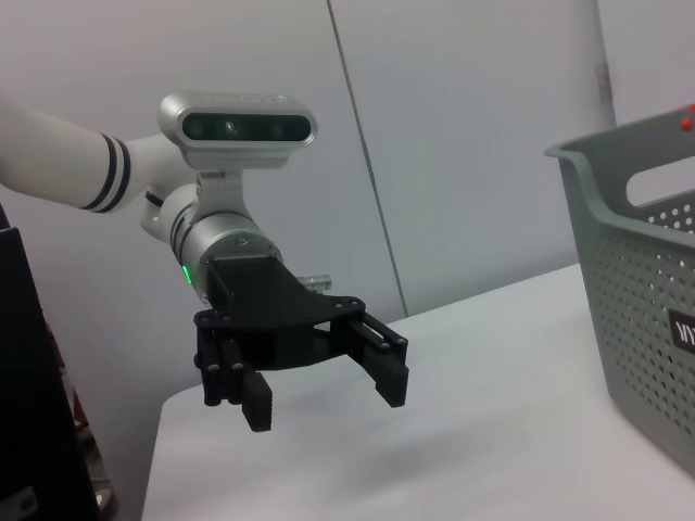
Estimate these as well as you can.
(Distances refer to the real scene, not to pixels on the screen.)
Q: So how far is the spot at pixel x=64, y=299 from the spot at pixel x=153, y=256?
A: Around 0.109 m
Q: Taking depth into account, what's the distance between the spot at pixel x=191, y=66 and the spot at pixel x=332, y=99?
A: Around 0.155 m
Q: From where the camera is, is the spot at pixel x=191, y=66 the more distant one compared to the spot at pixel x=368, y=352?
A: Yes
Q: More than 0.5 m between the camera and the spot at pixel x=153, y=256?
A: Yes
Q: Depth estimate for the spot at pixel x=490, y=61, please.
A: Around 0.754 m
